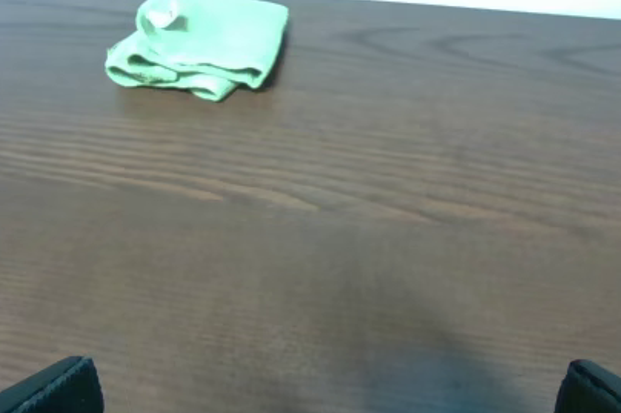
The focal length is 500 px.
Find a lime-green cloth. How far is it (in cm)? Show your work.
Pixel: (203, 45)
Endpoints: (134, 33), (275, 56)
Apparent span = √((275 − 134)² + (56 − 33)²) = 143 px
True span ≈ 11.9 cm
Depth = focal length × true span ÷ apparent span = 500 × 11.9 ÷ 143 = 41.6 cm
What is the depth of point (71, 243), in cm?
29.9
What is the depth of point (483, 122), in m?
0.40
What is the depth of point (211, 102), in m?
0.41
